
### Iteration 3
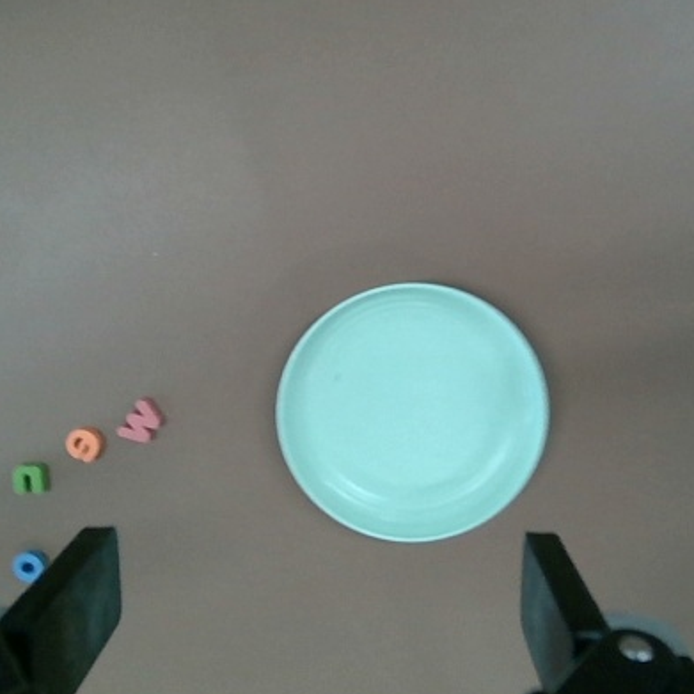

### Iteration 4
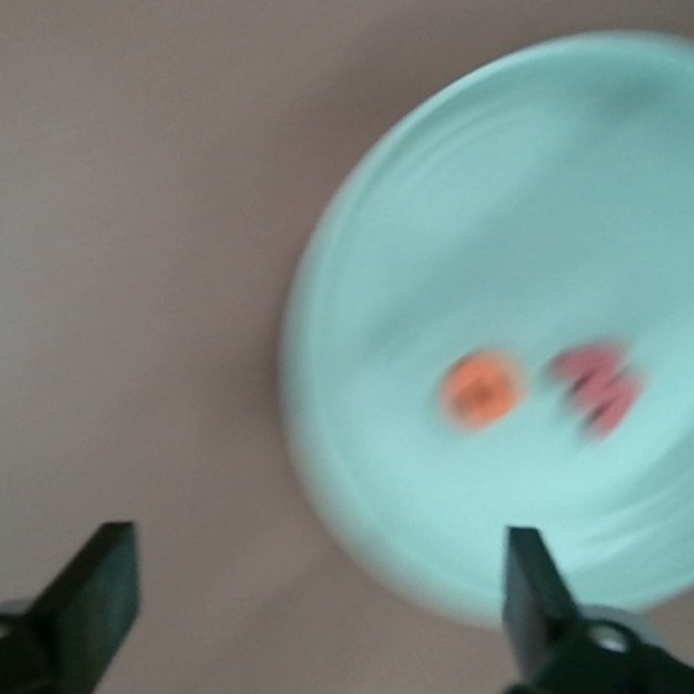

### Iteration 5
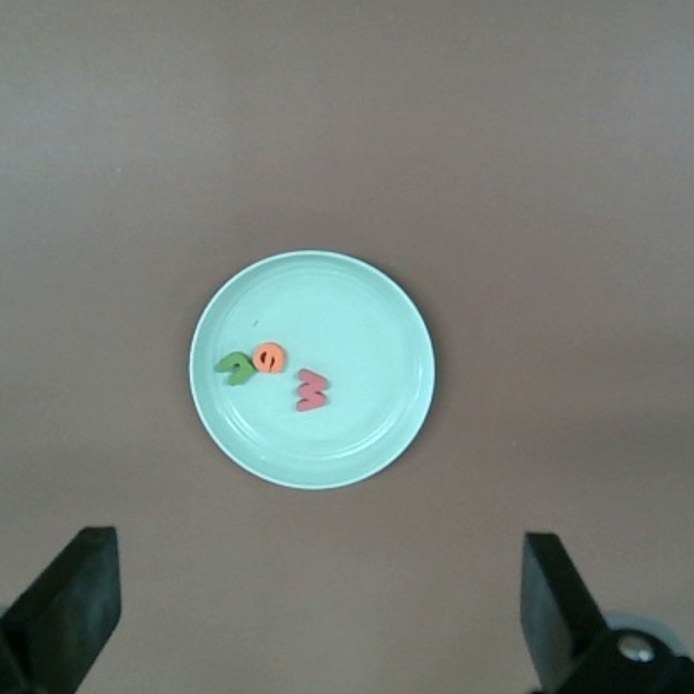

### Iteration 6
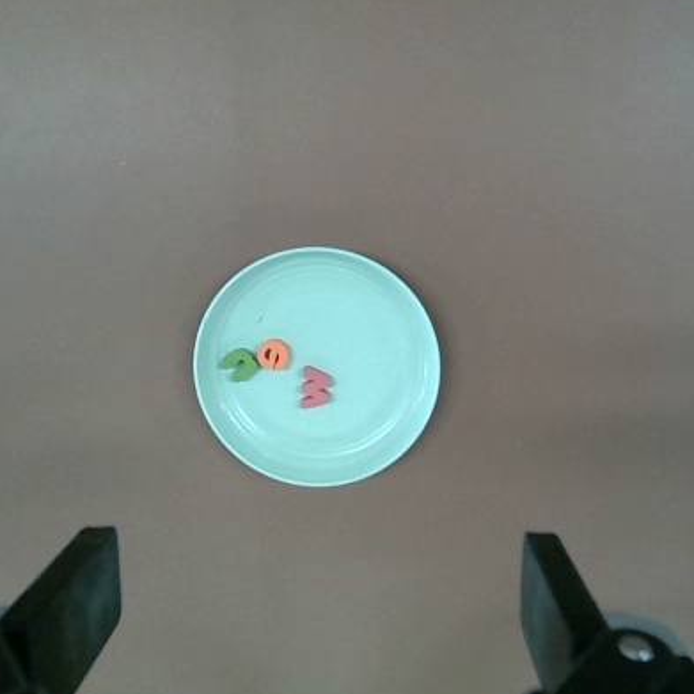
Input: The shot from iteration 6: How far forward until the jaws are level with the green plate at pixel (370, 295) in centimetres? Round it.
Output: 40
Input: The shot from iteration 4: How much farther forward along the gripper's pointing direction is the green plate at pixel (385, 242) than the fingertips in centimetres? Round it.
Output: 8
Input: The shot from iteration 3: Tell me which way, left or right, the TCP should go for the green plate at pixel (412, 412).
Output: right
